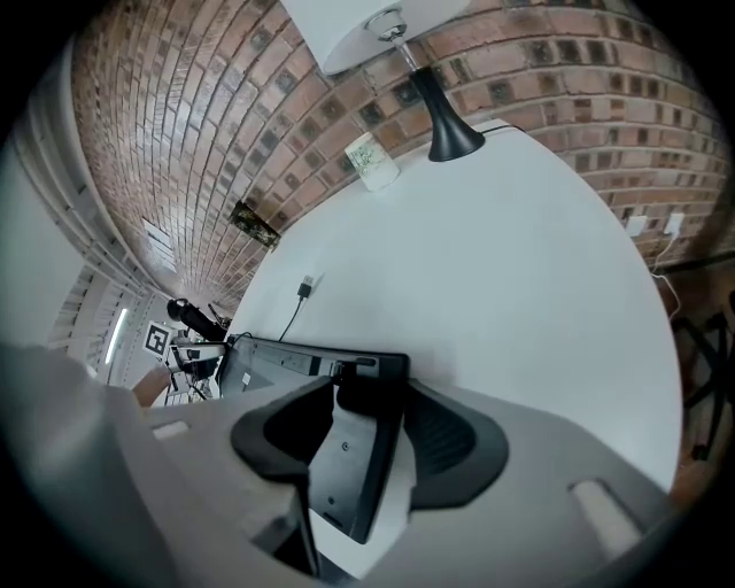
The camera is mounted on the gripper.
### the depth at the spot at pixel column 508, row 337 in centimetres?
~8.7 cm.

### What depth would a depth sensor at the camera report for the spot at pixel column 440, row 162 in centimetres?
~22.2 cm.

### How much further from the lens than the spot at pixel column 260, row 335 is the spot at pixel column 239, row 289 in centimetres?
~109.6 cm.

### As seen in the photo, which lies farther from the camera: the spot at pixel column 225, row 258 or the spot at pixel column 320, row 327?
The spot at pixel column 225, row 258.

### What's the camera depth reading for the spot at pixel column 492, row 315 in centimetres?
~9.9 cm.

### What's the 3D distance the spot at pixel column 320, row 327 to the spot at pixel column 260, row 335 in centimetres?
~18.7 cm.

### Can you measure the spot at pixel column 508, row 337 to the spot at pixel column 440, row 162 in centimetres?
~26.8 cm.

